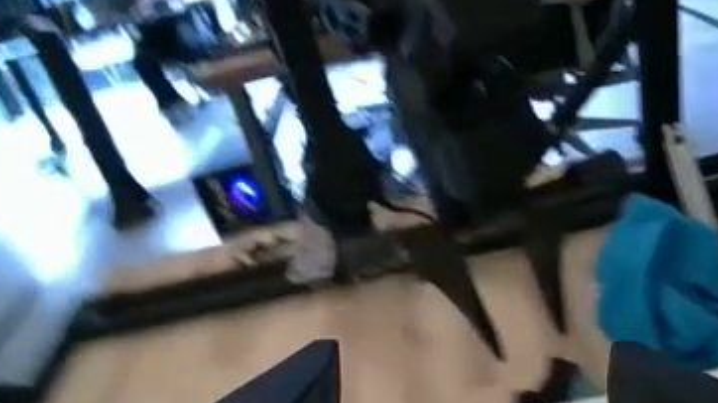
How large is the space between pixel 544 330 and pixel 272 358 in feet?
0.92

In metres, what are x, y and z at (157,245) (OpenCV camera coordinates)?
(-0.862, 0.195, 2.863)

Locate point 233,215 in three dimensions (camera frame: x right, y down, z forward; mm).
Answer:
(-427, 53, 2268)

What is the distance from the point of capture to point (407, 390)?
0.57 metres

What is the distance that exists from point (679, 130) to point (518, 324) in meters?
0.27

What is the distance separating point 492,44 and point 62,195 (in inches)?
150.00

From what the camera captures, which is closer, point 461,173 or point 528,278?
point 461,173

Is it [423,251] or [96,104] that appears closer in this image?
[423,251]

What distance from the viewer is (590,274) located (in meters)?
0.64

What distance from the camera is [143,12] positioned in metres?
3.77

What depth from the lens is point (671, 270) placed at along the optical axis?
0.51 m

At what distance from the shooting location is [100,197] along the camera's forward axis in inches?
139.83

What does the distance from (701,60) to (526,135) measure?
3178mm

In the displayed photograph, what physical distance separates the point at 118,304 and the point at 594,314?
1.917ft

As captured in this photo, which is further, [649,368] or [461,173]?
[461,173]

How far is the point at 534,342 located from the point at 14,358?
2.31 meters

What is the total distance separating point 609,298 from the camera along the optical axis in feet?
1.74

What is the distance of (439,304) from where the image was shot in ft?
2.19

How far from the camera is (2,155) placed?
13.349 feet

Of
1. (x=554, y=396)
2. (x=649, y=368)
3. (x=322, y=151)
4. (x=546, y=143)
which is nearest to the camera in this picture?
(x=649, y=368)

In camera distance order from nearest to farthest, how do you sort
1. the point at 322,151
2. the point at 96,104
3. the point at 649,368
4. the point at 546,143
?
the point at 649,368
the point at 546,143
the point at 322,151
the point at 96,104

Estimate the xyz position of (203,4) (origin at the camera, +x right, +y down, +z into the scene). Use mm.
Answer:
(-850, -1079, 3766)

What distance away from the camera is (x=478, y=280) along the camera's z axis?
68.3 cm
